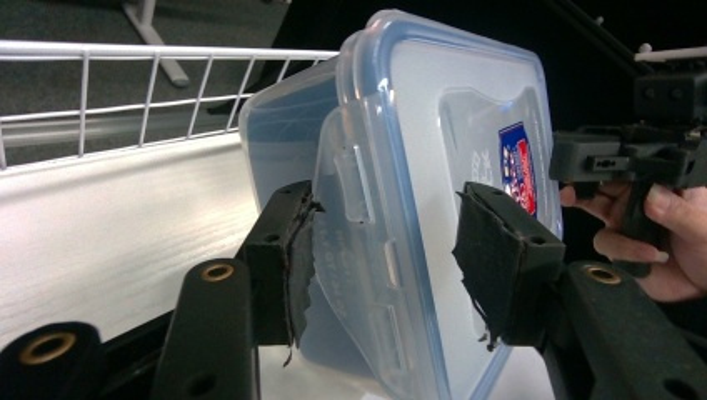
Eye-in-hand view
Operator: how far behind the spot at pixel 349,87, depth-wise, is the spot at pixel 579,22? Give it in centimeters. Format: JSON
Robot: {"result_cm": 84.4}
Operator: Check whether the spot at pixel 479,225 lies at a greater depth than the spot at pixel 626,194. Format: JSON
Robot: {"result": false}
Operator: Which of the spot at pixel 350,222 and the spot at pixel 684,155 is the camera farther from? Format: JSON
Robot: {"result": "spot at pixel 684,155"}
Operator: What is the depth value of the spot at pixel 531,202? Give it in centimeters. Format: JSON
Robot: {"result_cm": 20.8}
